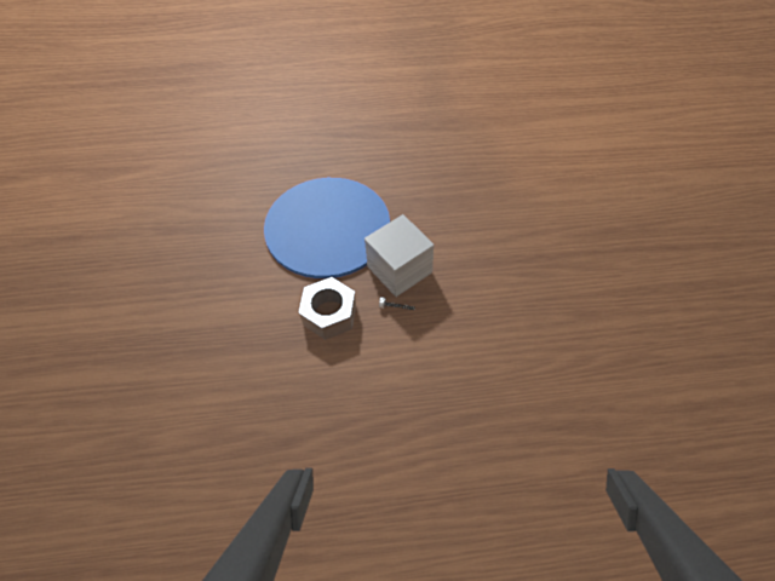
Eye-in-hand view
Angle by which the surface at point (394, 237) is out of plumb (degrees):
90°
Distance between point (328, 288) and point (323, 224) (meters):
0.065 m
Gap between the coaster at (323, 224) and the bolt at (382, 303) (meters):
0.030 m
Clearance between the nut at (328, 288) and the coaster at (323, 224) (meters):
0.011 m
